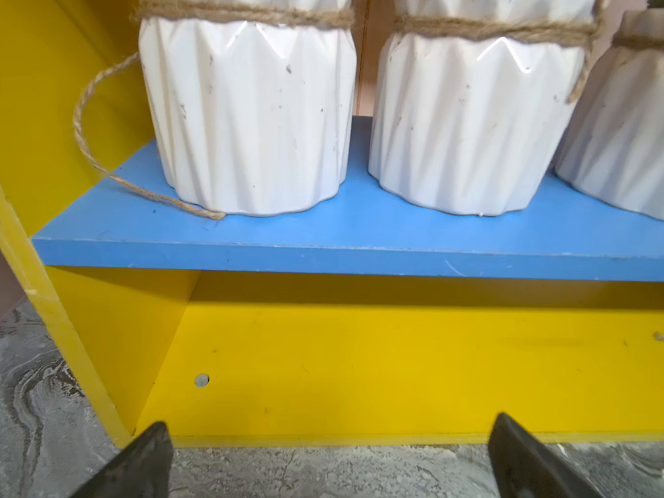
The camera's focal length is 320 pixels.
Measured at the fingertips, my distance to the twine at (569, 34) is 14.6 centimetres.
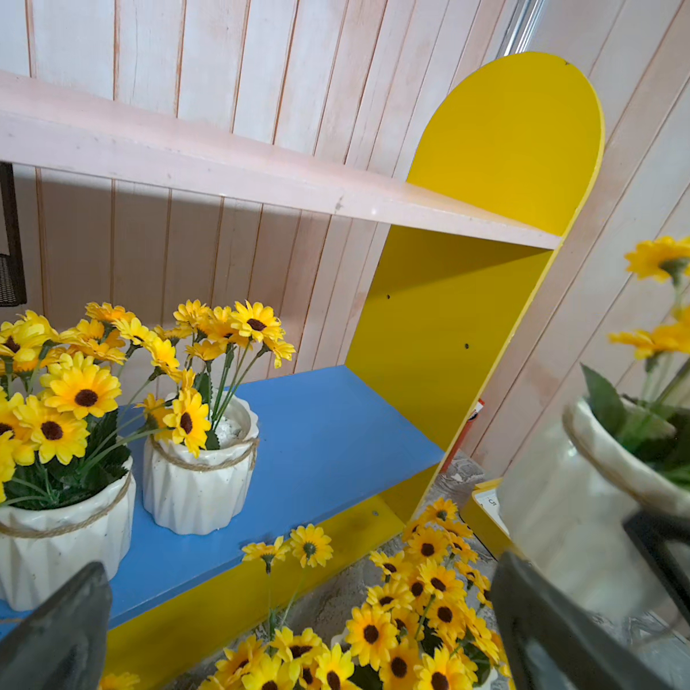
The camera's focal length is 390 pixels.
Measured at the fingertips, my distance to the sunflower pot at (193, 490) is 21.1 centimetres.
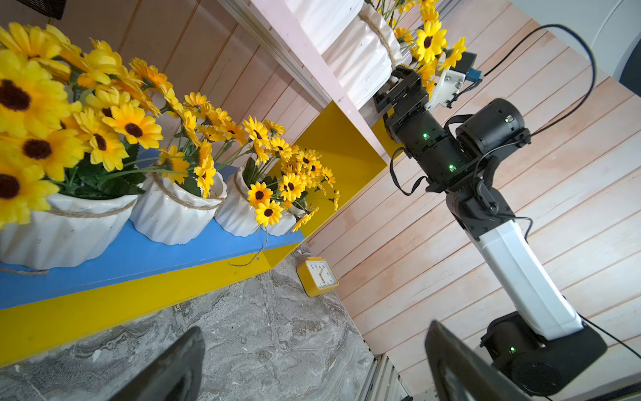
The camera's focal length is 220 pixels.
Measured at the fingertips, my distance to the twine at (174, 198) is 21.8 centimetres.
